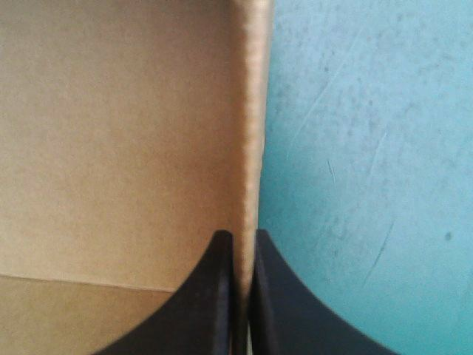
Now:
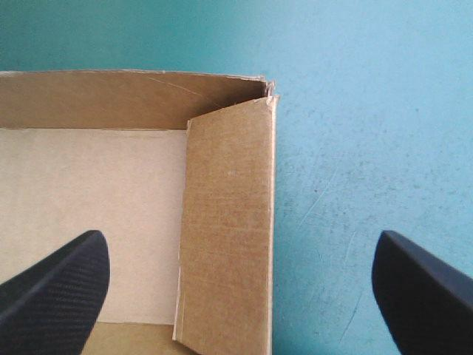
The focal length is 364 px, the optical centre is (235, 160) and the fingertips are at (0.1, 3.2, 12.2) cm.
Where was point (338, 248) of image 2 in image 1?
[360, 157]
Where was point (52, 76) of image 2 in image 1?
out of view
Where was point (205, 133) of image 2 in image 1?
out of view
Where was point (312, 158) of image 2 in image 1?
[321, 14]
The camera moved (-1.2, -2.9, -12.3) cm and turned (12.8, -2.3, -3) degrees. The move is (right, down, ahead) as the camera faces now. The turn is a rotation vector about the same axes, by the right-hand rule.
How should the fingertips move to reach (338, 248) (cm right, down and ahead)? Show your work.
Match in image 1: (360, 157)
Lens distortion: small
Without the rotation = (360, 157) rotated by (-12.8, 2.3, 3) degrees = (378, 247)
Parallax in x = 378 - 338 = 40 px
Pixels from centre = 378 - 235 = 143 px
Depth = (focal length × move right - pixels from centre × move ahead) / parallax = (364 × (-1.2) - 143 × (-12.3)) / 40 = (-436.8 - (-1758.9)) / 40 = 1322.1 / 40 = 33.1 cm
Right of the camera = (x - centre x) × depth / focal length = (338 - 235) × 33.1 / 364 = 9.4 cm
Down from the camera = (y - centre y) × depth / focal length = (248 - 160) × 33.1 / 364 = 8.0 cm
From the fingertips = (right, down, depth) - fingertips = (9.4, 8.0, 33.1) - (0.1, 3.2, 12.2) = (9.3, 4.8, 20.9) cm
Between the fingers? no
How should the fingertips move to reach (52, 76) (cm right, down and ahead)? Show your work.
Match in image 1: out of view, so can't triangulate
Estimated depth ≈ 24.9 cm
Right of the camera = (x - centre x) × depth / focal length = (52 - 235) × 24.9 / 364 = -12.5 cm
Down from the camera = (y - centre y) × depth / focal length = (76 - 160) × 24.9 / 364 = -5.7 cm
From the fingertips = (right, down, depth) - fingertips = (-12.5, -5.7, 24.9) - (0.1, 3.2, 12.2) = (-12.6, -8.9, 12.7) cm
Between the fingers? no
